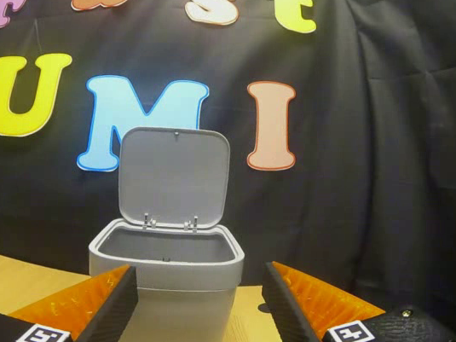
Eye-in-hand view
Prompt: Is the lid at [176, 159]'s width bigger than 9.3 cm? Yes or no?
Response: Yes

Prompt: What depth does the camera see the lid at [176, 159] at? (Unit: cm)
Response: 46.4 cm

